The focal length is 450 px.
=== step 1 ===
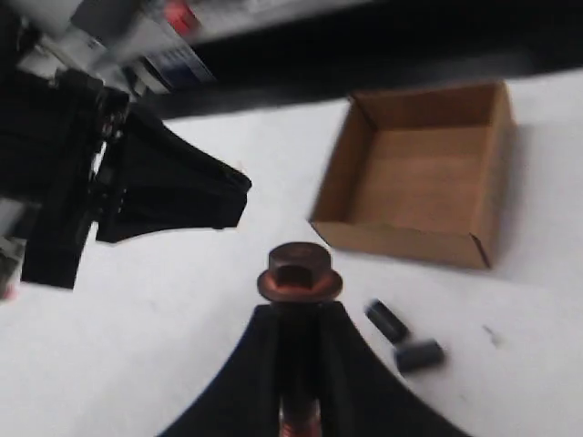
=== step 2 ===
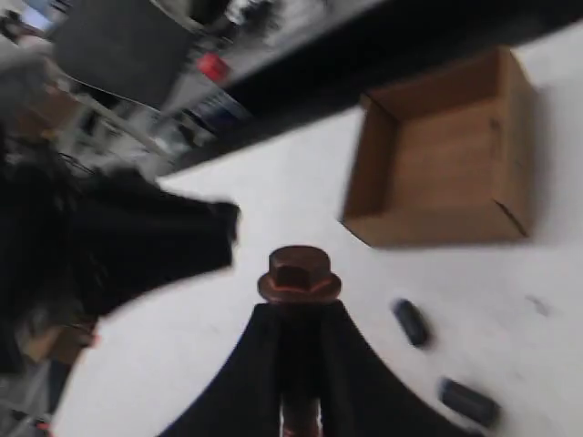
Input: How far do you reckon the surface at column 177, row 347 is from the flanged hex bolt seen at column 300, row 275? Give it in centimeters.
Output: About 50.6 cm
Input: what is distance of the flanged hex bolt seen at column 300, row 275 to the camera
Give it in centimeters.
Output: About 9.6 cm
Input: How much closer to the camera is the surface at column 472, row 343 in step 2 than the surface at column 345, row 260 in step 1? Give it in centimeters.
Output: 9.9 cm
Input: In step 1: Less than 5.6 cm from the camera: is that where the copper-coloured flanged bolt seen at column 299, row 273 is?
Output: Nope
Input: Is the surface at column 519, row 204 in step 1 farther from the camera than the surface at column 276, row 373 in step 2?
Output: Yep
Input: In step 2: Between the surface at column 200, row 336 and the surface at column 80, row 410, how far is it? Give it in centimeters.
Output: About 23.4 cm
